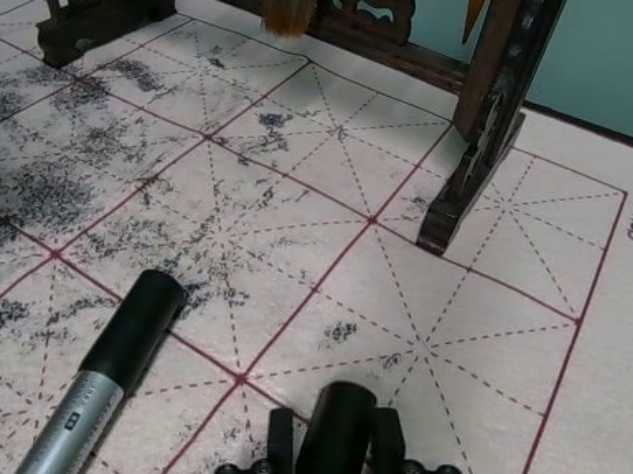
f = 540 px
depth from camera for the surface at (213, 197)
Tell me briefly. 25.7 cm, roughly.
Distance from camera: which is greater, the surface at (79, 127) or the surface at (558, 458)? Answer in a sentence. The surface at (79, 127) is further.
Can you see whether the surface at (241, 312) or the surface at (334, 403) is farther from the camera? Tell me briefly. The surface at (241, 312), I'd say.
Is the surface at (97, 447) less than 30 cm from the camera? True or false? true
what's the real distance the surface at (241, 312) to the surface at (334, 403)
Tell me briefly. 6.7 cm or so.
